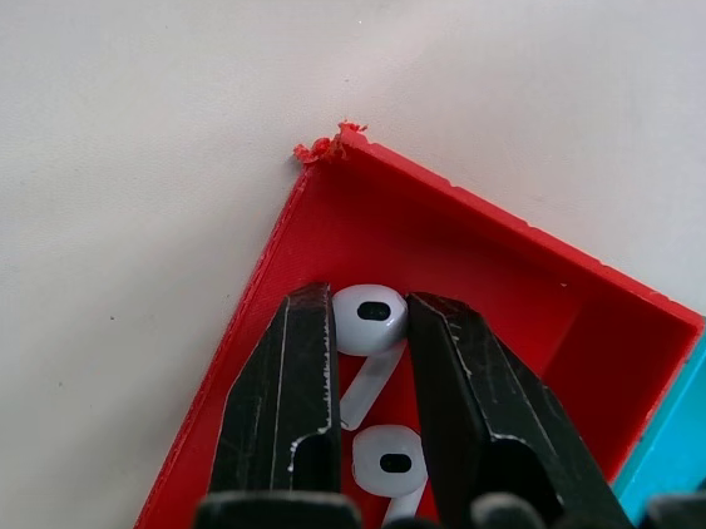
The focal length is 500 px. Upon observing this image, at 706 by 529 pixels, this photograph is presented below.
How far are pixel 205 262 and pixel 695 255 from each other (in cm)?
11.3

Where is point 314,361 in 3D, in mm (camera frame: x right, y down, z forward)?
(-6, 14, 71)

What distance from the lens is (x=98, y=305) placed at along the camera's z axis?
0.339ft

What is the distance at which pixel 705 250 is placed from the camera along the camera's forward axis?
0.391 feet

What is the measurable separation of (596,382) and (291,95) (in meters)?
0.085

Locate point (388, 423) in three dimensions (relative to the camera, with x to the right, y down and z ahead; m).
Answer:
(0.008, 0.036, 0.112)

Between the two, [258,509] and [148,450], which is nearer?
[258,509]

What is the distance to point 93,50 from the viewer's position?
0.096 meters

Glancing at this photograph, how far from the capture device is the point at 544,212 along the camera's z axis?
113 mm

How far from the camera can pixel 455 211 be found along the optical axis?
91 mm

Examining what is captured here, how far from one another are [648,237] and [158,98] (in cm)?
11.3

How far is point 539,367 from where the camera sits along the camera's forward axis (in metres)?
0.115

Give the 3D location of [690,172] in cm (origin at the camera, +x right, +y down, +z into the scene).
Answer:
(7.7, -2.1, 11.6)

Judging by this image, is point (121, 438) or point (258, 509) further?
point (121, 438)

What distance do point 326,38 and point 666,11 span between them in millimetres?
74

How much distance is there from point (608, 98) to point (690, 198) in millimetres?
31

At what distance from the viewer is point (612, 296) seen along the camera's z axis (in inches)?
3.65

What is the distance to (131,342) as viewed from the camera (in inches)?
4.15

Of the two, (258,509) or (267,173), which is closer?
(258,509)

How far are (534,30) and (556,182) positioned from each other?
33 mm

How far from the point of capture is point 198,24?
0.321ft
